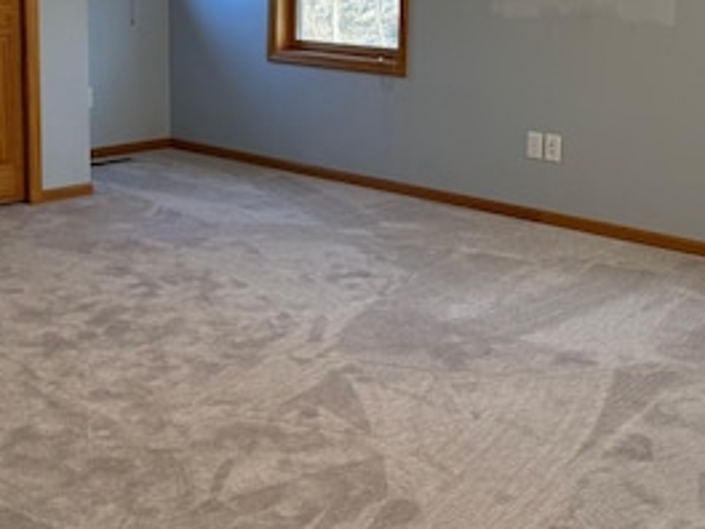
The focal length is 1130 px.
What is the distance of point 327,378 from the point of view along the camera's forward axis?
3.54 metres

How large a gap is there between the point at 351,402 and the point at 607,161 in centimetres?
236

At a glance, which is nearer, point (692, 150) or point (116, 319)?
point (116, 319)

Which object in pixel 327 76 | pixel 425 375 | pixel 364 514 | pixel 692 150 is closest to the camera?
pixel 364 514

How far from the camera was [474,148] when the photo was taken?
5.70 meters

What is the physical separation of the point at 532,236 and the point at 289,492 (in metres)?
2.72

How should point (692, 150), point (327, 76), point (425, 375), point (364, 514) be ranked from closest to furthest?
point (364, 514)
point (425, 375)
point (692, 150)
point (327, 76)

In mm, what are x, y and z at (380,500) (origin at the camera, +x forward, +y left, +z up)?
(2802, -66, -558)

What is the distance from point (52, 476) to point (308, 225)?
2.65 m

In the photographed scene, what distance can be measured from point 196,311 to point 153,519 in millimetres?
1482

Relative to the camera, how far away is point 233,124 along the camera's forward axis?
6.84m

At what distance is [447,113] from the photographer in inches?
227

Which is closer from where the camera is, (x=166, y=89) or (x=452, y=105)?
(x=452, y=105)

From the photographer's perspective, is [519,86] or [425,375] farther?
[519,86]

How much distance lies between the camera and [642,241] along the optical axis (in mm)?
5179

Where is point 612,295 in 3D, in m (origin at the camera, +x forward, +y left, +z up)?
(4.43, -1.00, -0.11)

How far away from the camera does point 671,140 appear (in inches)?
196

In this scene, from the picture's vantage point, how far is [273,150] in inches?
262

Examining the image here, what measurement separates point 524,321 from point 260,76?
305 centimetres

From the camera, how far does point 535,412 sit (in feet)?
10.9

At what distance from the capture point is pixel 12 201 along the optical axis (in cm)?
564

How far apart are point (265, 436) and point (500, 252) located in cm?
214

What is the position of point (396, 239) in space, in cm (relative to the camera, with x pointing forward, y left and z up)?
(518, -20, 12)
